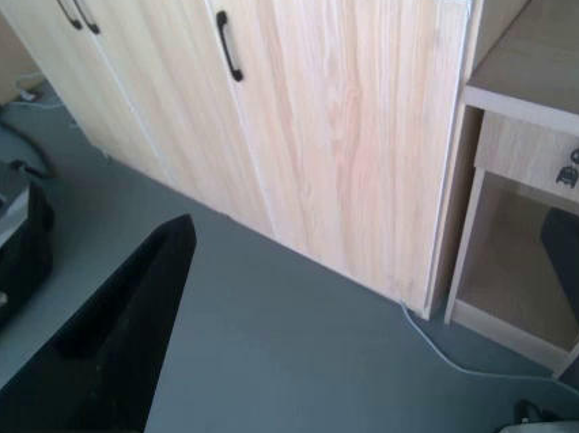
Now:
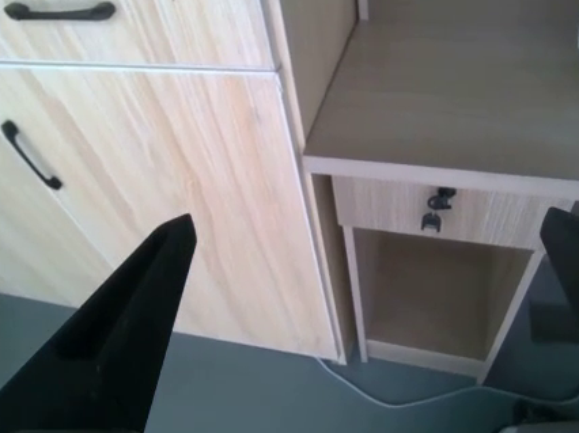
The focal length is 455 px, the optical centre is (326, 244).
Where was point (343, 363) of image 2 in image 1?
[425, 317]
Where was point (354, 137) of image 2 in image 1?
[518, 79]
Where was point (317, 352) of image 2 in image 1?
[406, 297]
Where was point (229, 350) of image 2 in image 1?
[323, 277]
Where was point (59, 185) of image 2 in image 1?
[240, 78]
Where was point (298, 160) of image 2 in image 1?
[459, 89]
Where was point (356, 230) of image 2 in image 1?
[488, 174]
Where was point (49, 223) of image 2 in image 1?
[217, 114]
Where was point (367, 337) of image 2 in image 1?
[458, 295]
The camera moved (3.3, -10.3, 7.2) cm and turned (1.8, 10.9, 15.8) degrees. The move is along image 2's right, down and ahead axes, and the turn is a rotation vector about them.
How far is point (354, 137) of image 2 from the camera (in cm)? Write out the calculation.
Match in image 1: (518, 79)
Lens distortion: small
Corrected for the turn = (518, 79) rotated by (-1.8, -10.9, -15.8) degrees = (376, 71)
Parallax in y = 71 - 137 = -66 px
Pixels from centre = 71 - 244 = -173 px
Depth = (focal length * move down - pixels from centre * move ahead) / parallax = (455 * (-10.3) - (-173) * 7.2) / (-66) = (-4686.5 - (-1245.6)) / (-66) = -3440.9 / (-66) = 52.1 cm
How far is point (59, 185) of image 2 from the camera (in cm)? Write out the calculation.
Match in image 1: (240, 78)
Lens distortion: small
Corrected for the turn = (240, 78) rotated by (-1.8, -10.9, -15.8) degrees = (105, 127)
Parallax in y = 127 - 185 = -58 px
Pixels from centre = 127 - 244 = -117 px
Depth = (focal length * move down - pixels from centre * move ahead) / parallax = (455 * (-10.3) - (-117) * 7.2) / (-58) = (-4686.5 - (-842.4)) / (-58) = -3844.1 / (-58) = 66.3 cm
